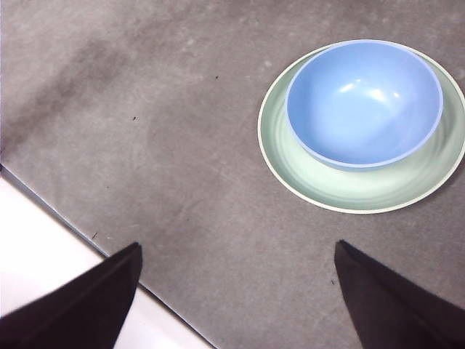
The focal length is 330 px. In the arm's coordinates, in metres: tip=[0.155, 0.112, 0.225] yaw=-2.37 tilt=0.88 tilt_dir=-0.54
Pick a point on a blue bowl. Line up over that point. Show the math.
Blue bowl: at (364, 102)
Where the gripper would land: (302, 304)
Gap right in the picture ≈ 0.084 m
Gap up in the picture ≈ 0.207 m
Picture right, in the arm's axes = (cos(yaw), sin(yaw)) = (cos(-2.37), sin(-2.37)) = (-0.717, -0.697)
Picture up, in the arm's axes = (-sin(yaw), cos(yaw)) = (0.697, -0.717)
Move = gap right · picture right + gap up · picture up = 0.084 · (-0.717, -0.697) + 0.207 · (0.697, -0.717) = (0.084, -0.207) m
New position = tip + move = (0.155, 0.112) + (0.084, -0.207) = (0.239, -0.095) m
Distance to move = √(0.084² + (-0.207)²) = 0.223 m
Already lined up (within 0.02 m)? 0.223 ≥ 0.02, so no
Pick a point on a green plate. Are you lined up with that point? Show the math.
Green plate: at (389, 188)
Where the gripper would land: (302, 304)
Gap right in the picture ≈ 0.092 m
Gap up in the picture ≈ 0.103 m
Picture right, in the arm's axes = (cos(yaw), sin(yaw)) = (cos(-2.37), sin(-2.37)) = (-0.717, -0.697)
Picture up, in the arm's axes = (-sin(yaw), cos(yaw)) = (0.697, -0.717)
Move = gap right · picture right + gap up · picture up = 0.092 · (-0.717, -0.697) + 0.103 · (0.697, -0.717) = (0.006, -0.138) m
New position = tip + move = (0.155, 0.112) + (0.006, -0.138) = (0.161, -0.026) m
Distance to move = √(0.006² + (-0.138)²) = 0.138 m
Lined up (within 0.02 m)? 0.138 ≥ 0.02, so no
